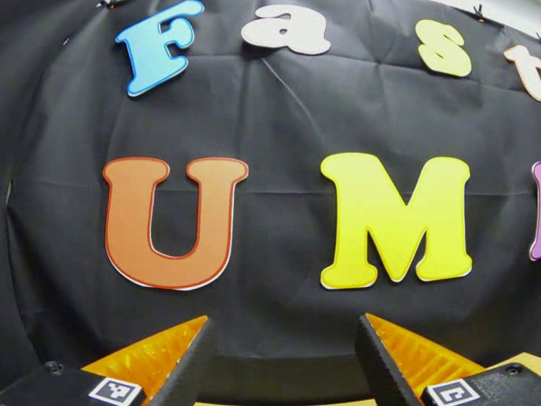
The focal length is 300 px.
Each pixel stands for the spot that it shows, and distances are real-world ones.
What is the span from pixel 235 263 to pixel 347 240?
0.139 meters

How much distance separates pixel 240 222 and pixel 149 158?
155 millimetres

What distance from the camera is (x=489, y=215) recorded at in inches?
13.38

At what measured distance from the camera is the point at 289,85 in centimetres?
36.8

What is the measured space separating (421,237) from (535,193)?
256mm

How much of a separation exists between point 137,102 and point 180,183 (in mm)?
166

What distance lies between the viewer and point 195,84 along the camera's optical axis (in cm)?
37.8

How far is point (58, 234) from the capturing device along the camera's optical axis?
33.7 centimetres

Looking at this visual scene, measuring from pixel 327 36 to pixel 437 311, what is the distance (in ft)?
1.637

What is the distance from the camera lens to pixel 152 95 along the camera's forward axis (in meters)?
0.378

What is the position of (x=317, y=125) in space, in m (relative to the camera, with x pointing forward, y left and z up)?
(0.361, -0.060, 0.114)

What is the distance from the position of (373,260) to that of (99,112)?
18.16 inches

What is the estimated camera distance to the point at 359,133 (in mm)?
359

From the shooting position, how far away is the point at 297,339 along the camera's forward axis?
1.093ft

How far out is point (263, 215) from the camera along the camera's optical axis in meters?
0.348

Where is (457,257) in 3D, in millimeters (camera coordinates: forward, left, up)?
(332, -255, -86)

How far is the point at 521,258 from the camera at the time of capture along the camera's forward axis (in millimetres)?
329

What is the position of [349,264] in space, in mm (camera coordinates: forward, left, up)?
(335, -95, -85)
